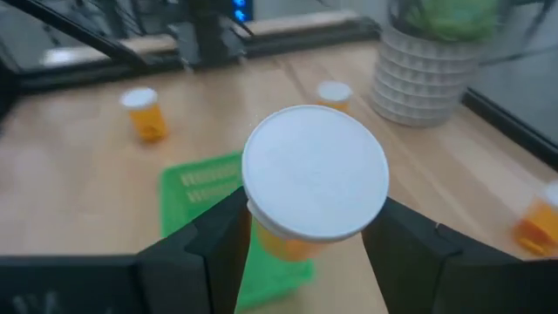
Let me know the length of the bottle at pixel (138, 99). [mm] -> 75 millimeters
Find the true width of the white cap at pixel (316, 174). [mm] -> 45 millimeters
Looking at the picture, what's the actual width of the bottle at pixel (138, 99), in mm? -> 40 millimeters
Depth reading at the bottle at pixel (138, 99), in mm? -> 371 millimeters
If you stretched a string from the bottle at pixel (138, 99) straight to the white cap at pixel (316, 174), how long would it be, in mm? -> 355 millimeters
